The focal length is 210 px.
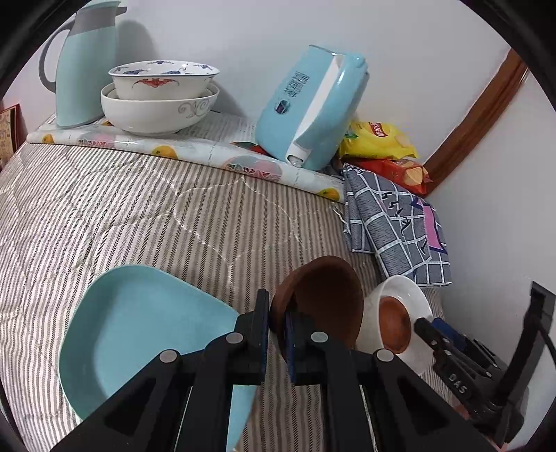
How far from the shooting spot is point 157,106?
0.190 metres

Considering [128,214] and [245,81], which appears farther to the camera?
[245,81]

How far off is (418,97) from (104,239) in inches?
24.99

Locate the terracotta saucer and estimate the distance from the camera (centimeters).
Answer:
(394, 325), 21.6 centimeters

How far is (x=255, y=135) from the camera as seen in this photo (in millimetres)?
328

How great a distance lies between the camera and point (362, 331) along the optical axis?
18.6cm

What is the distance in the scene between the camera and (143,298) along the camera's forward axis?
0.144 m

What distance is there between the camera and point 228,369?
0.065 meters

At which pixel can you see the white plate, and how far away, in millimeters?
[414, 299], 226 millimeters

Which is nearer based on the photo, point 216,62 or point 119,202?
point 119,202

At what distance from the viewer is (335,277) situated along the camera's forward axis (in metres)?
0.131

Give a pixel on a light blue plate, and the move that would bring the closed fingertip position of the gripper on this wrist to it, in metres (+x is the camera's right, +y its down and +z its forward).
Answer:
[139, 330], offset (-0.107, 0.036, 0.003)

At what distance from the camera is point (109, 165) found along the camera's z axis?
20.9 centimetres

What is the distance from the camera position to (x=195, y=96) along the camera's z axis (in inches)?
9.37

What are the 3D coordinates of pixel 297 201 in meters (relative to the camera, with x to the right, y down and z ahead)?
(0.033, -0.058, 0.303)

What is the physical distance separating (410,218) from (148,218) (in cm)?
39.6

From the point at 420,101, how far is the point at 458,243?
37.2cm

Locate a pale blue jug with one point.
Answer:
(85, 66)

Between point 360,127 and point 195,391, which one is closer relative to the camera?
point 195,391

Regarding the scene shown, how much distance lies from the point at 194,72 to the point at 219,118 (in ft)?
0.358

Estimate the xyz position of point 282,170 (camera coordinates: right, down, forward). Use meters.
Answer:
(0.011, -0.097, 0.283)

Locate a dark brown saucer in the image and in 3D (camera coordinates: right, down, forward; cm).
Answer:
(327, 299), at (3.5, 3.9, 13.8)
